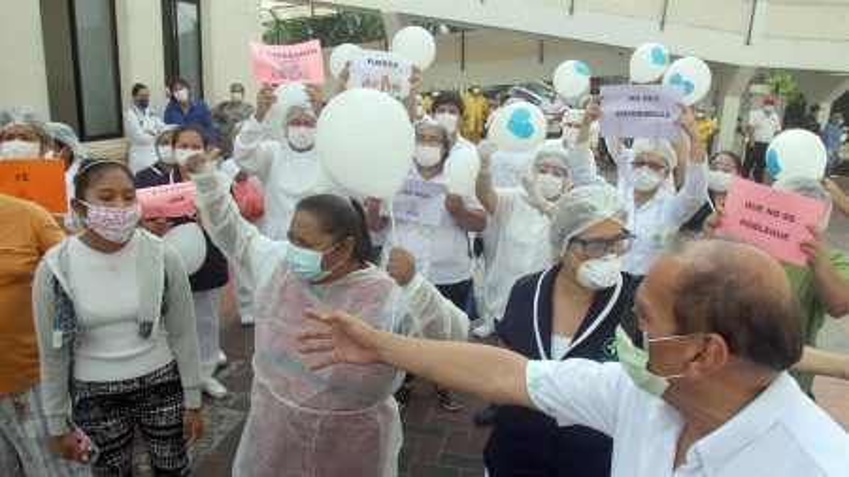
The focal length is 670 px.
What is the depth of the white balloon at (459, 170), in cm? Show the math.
Opposite edges: (462, 148), (462, 196)
Actual size ≈ 27.7 cm
Size in pixels = 196 − 148 = 48 px
Depth = focal length × actual size ÷ size in pixels = 670 × 27.7 ÷ 48 = 386.6 cm
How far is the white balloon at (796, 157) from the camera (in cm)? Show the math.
Opposite edges: (765, 154), (827, 154)
Actual size ≈ 33.8 cm
Size in pixels = 827 − 765 = 62 px
Depth = focal length × actual size ÷ size in pixels = 670 × 33.8 ÷ 62 = 365.3 cm
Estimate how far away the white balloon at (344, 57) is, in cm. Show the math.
Opposite edges: (358, 45), (333, 78)
Actual size ≈ 33.6 cm
Size in pixels = √((358 − 333)² + (78 − 45)²) = 41 px
Depth = focal length × actual size ÷ size in pixels = 670 × 33.6 ÷ 41 = 549.1 cm
